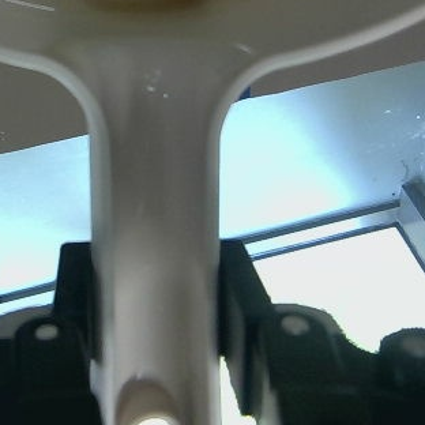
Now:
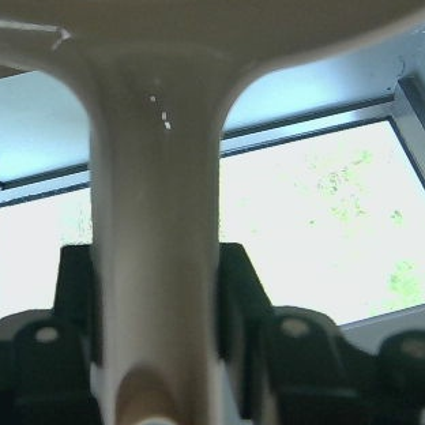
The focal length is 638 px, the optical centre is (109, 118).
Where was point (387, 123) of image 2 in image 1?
[394, 229]
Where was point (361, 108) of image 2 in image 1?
[367, 214]
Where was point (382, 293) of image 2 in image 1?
hidden
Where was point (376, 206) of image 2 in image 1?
[391, 317]
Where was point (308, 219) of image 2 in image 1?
hidden
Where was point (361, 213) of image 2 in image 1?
[376, 325]
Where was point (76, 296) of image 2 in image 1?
on the gripper
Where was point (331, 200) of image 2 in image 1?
[344, 312]
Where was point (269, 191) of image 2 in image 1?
hidden
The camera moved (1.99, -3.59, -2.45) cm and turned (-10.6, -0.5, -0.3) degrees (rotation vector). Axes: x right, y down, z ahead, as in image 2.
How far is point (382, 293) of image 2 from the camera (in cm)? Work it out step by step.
Same point in image 1: hidden, so can't triangulate
Depth ≈ 192.0 cm
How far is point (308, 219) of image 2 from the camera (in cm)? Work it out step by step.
Same point in image 1: hidden, so can't triangulate
Depth ≈ 207.6 cm
